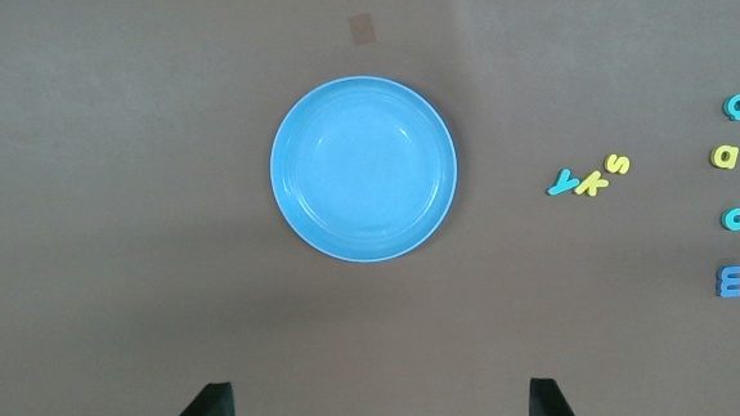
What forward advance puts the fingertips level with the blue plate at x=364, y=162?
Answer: around 387 millimeters
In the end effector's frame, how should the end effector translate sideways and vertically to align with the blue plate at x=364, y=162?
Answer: left 46 millimeters, up 70 millimeters
